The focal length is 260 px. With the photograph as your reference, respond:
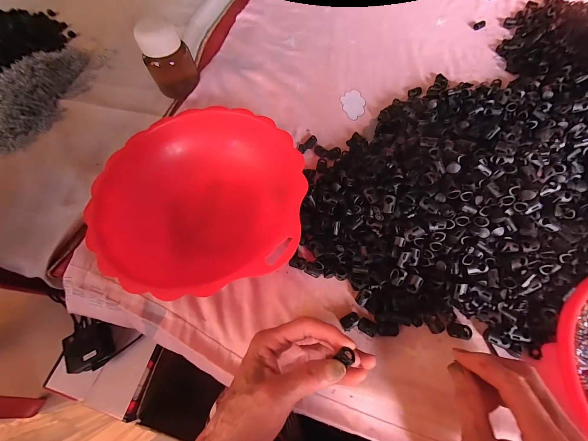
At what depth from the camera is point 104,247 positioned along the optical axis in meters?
0.280

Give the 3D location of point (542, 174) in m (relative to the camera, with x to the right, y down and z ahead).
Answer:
(0.264, -0.049, 0.273)

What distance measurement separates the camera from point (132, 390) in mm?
551

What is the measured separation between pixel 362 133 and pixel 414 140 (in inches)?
3.72

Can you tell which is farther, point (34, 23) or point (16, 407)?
point (16, 407)

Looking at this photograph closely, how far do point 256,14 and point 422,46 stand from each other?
0.358 metres

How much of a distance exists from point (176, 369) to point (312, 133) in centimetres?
57.5

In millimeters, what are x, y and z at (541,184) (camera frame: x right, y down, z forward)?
(260, -37, 271)

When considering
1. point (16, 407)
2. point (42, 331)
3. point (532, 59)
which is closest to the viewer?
point (532, 59)

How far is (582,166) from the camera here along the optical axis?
1.062 ft

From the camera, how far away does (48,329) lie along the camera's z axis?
0.939 m

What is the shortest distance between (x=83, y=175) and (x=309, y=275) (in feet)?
1.240

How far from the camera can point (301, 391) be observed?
0.195 m

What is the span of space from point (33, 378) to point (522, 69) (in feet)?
5.431

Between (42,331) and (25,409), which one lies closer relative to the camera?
(25,409)

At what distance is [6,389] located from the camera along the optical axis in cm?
88.5

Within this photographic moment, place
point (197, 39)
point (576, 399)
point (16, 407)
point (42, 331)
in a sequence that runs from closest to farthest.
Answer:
point (576, 399) < point (197, 39) < point (16, 407) < point (42, 331)

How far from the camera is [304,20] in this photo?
0.551m

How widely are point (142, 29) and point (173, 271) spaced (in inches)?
14.51

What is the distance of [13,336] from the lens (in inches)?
33.69

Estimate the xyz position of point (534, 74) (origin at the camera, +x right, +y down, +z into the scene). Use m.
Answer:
(0.369, -0.223, 0.396)

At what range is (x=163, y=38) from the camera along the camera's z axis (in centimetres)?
39.1

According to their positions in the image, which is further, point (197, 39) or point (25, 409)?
point (25, 409)
